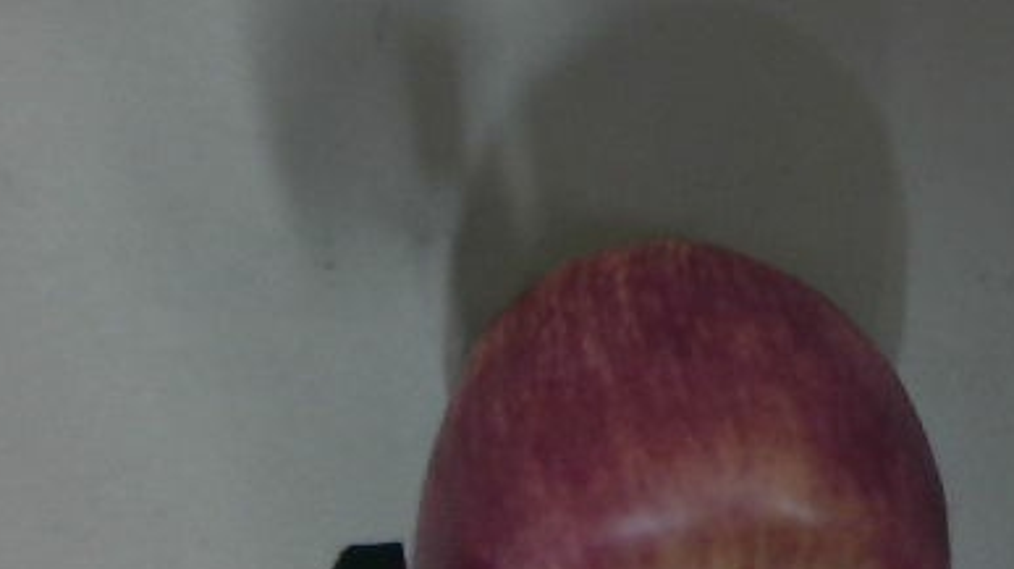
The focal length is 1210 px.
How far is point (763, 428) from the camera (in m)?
0.153
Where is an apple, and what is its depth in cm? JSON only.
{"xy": [685, 530], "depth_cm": 14.6}
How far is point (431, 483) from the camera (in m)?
0.169
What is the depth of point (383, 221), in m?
0.192
